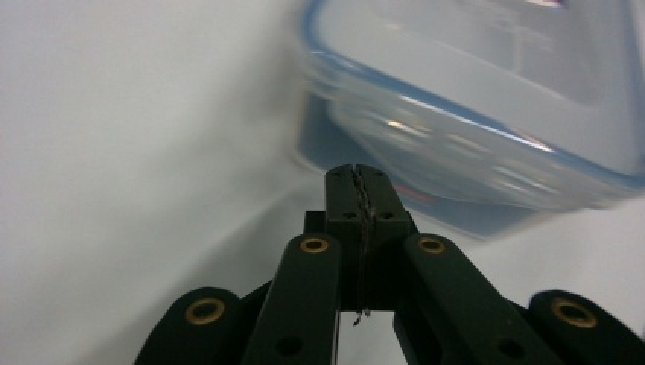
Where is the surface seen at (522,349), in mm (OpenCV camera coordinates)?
(29, 24, 48)

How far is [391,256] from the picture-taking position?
7.8cm

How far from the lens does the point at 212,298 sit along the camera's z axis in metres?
0.059

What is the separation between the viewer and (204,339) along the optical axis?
0.051 m

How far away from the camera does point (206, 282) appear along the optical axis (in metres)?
0.127

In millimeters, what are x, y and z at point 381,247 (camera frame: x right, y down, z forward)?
(14, 15, 78)

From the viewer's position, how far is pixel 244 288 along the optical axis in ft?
0.397

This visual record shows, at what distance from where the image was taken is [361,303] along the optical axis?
81 millimetres

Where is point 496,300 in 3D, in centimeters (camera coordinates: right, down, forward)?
(3.0, 2.0, 5.6)

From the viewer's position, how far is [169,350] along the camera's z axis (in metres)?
0.049

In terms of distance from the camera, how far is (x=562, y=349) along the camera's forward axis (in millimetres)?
53

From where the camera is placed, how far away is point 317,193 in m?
0.152
